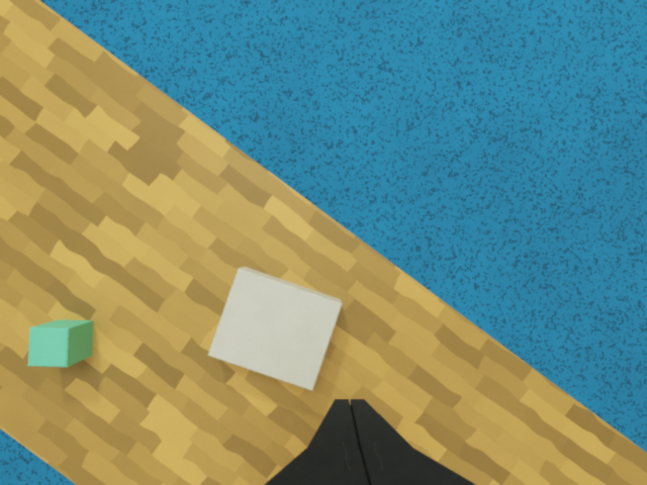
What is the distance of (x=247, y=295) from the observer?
21.4cm

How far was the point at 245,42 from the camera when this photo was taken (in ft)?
0.786

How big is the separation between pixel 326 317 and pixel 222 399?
97 millimetres

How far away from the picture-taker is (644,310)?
24.1cm

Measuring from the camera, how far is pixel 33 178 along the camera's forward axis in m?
0.235

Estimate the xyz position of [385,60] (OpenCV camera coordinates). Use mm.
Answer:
(45, -133, 241)

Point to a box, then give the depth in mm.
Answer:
[275,327], 214 mm

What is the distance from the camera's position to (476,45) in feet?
0.795

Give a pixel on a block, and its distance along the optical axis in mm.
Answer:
(60, 343), 209 mm

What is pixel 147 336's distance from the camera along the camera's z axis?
0.234m

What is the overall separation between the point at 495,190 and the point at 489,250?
0.143 feet

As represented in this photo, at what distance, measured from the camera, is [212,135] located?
0.237 m

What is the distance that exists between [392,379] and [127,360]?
0.187 meters

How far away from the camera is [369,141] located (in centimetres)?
24.0

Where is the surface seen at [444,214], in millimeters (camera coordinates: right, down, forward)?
(87, -20, 240)

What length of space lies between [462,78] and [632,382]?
252 mm
